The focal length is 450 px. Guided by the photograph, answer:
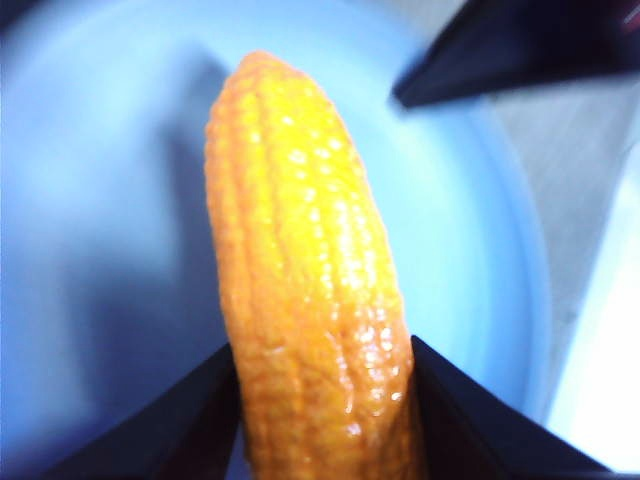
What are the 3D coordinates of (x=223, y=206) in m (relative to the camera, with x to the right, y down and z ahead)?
(-0.023, -0.007, 0.099)

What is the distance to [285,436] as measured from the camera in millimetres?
88

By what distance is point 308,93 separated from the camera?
10.8 cm

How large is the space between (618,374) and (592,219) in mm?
118

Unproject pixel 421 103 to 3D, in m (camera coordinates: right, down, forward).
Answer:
(0.036, -0.053, 0.176)

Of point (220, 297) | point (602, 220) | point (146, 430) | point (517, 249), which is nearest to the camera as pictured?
point (146, 430)

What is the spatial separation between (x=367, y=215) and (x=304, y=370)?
36 millimetres

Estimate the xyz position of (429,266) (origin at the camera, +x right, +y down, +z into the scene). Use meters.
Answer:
(0.047, 0.012, 0.208)

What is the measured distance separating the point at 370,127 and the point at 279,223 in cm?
11.7

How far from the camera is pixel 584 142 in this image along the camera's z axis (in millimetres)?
377

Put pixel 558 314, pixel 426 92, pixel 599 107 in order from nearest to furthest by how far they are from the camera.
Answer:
pixel 426 92 → pixel 558 314 → pixel 599 107

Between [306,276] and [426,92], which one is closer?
[306,276]

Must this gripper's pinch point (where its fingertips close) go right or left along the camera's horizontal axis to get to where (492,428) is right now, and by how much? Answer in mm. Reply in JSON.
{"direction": "right", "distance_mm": 27}

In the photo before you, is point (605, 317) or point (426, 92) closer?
point (426, 92)

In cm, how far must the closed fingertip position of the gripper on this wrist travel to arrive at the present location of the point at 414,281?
8.9

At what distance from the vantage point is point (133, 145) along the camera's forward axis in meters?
0.15

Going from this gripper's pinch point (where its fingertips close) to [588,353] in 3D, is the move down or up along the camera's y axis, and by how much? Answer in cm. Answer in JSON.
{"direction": "down", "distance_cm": 5.1}

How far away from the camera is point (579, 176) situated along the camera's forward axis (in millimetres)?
366

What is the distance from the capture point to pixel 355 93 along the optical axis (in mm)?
193

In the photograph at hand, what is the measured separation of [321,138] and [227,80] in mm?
27

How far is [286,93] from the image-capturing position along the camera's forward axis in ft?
0.34

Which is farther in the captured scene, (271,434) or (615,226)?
(615,226)

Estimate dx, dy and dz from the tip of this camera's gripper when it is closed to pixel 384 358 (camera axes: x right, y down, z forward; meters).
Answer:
(0.011, -0.006, -0.031)

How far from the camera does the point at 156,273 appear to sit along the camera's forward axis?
153 millimetres

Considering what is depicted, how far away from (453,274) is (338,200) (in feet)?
0.43

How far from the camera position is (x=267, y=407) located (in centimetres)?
9.0

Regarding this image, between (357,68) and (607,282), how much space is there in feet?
0.91
